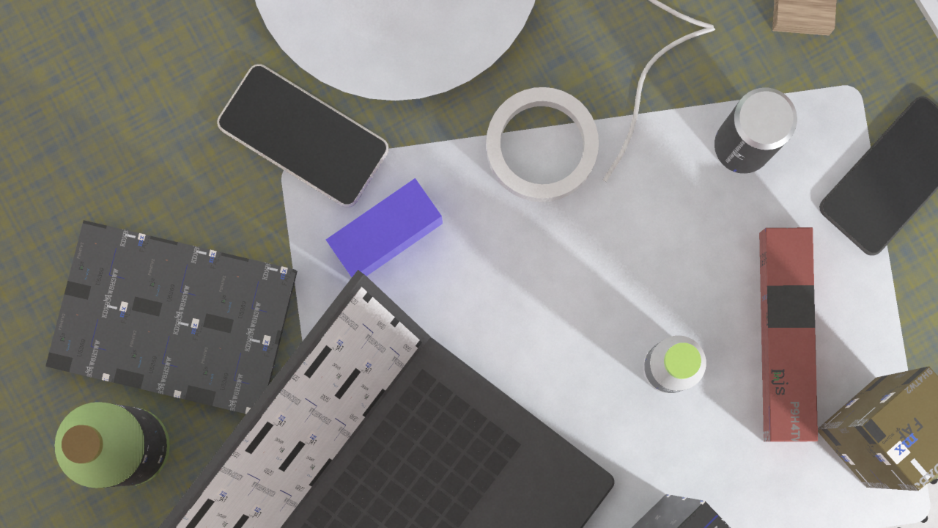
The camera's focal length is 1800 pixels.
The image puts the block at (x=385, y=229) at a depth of 158 cm.
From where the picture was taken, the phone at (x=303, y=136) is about 163 cm away.
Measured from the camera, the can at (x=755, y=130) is 150 cm away.
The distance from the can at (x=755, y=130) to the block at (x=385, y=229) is 33 cm.
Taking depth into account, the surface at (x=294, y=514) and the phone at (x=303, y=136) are 34 cm apart.
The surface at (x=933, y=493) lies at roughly 248 cm from the camera.
